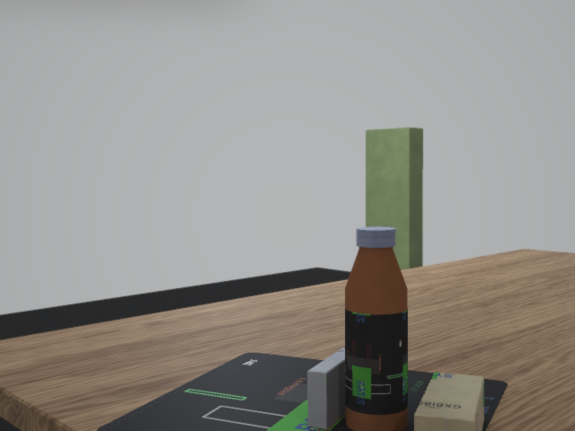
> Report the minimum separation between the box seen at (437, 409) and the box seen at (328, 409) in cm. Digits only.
6.6
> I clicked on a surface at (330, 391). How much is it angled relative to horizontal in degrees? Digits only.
90
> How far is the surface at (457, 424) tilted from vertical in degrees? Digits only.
2
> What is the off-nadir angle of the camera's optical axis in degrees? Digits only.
86
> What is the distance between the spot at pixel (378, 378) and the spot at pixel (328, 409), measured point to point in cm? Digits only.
4.8
